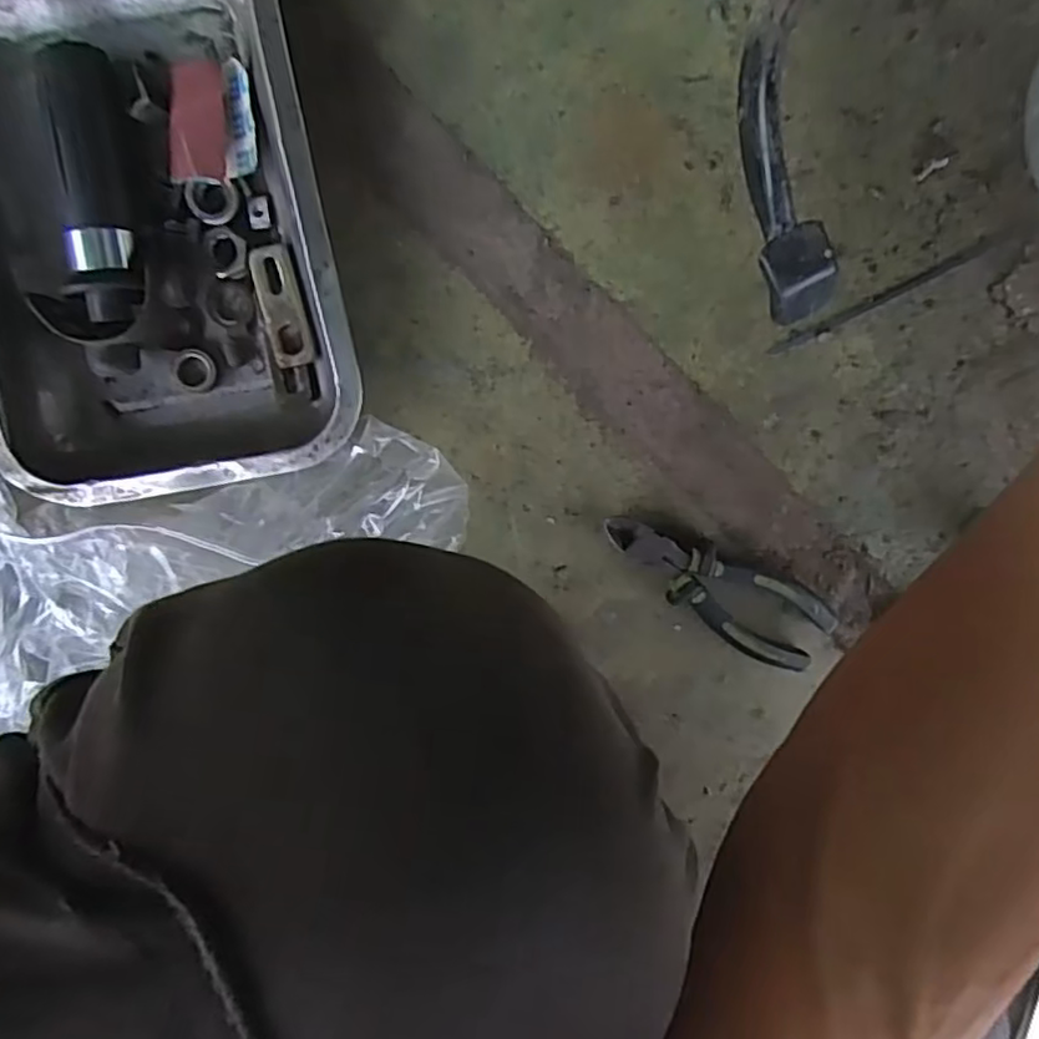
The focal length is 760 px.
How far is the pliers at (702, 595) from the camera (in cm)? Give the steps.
Edge pixels: (604, 522), (830, 635)
True size parallel to the image plane ≈ 14.8 cm
Size in pixels = √((830 - 604)² + (635 - 522)²) = 253 px
Distance from the camera = focal length × true size / size in pixels = 760 × 14.8 / 253 = 44.5 cm
